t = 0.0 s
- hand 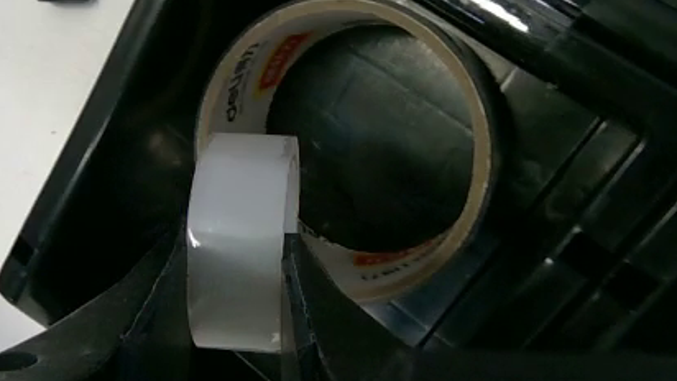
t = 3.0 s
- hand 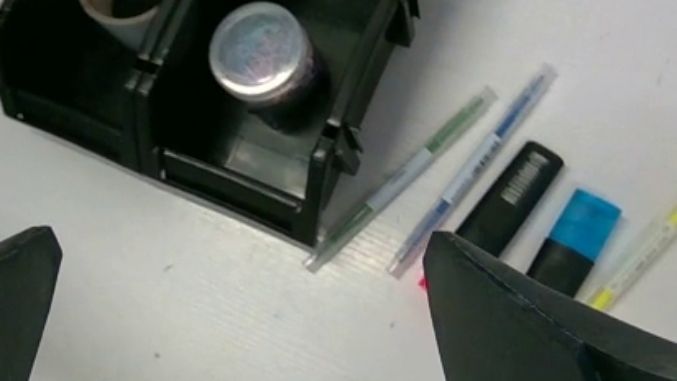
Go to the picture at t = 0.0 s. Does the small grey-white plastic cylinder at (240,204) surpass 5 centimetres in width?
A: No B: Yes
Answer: A
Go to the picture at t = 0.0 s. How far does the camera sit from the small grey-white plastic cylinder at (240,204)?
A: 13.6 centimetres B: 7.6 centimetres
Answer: A
